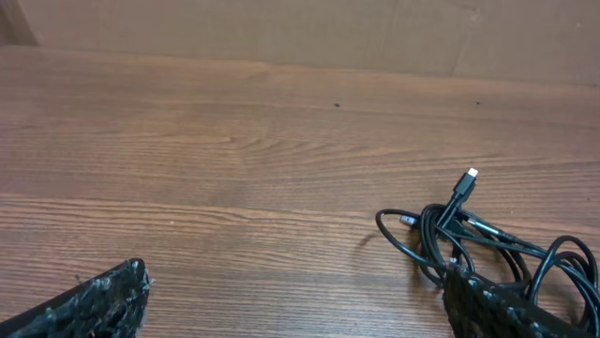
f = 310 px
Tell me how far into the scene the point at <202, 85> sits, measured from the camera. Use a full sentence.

The range from the camera to the point at <202, 85> is 51.0 centimetres.

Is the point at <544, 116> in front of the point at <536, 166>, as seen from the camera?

No

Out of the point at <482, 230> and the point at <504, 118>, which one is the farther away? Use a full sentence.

Measured from the camera, the farther of the point at <482, 230> and the point at <504, 118> is the point at <504, 118>.

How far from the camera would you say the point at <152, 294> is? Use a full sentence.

The distance from the camera to the point at <152, 294> comes out to 24.7 centimetres.

